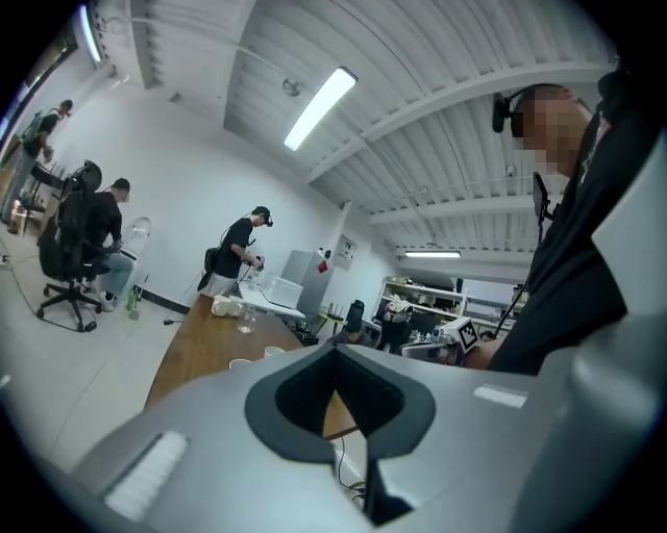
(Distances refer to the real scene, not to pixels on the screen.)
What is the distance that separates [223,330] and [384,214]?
318.8 cm

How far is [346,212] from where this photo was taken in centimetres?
302.3

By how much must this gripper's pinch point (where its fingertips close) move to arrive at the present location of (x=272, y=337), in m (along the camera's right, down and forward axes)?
(-0.332, 0.343, 0.650)

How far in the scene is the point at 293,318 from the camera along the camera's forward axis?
5.923ft

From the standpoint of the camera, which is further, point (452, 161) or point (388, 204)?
point (388, 204)

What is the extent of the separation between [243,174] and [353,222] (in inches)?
85.71

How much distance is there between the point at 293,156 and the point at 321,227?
138.4 cm

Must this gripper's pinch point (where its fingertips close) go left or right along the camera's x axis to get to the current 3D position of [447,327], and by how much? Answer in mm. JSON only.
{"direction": "right", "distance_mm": 276}

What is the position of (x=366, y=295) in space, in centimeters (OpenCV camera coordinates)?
(77.4, 74.0, 359.3)

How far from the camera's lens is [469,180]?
4.902 ft

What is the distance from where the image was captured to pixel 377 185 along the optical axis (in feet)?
7.957

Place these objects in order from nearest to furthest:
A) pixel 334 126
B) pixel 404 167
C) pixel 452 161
pixel 452 161 < pixel 334 126 < pixel 404 167

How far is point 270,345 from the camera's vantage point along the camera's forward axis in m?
0.668

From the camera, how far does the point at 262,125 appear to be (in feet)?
5.875

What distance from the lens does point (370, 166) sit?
81.80 inches

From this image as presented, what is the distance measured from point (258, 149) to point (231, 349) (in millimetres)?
2871

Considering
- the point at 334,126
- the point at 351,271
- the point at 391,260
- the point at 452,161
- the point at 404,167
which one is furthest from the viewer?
the point at 391,260

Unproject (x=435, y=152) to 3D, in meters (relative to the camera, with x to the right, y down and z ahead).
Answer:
(1.176, -1.290, 1.395)

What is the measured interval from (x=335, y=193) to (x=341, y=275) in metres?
1.692

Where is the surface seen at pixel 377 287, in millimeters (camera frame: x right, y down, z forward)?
(1130, 615, 3873)

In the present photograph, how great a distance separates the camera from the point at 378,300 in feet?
12.785

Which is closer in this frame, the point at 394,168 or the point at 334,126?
the point at 334,126

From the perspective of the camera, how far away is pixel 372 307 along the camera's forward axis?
3806 millimetres

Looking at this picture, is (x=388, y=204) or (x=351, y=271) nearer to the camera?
(x=388, y=204)

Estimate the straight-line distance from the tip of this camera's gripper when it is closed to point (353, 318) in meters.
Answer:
3.358

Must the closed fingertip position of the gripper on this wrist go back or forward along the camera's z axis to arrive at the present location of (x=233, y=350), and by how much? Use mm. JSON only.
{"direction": "forward", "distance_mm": 381}

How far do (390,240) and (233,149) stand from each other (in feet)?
13.233
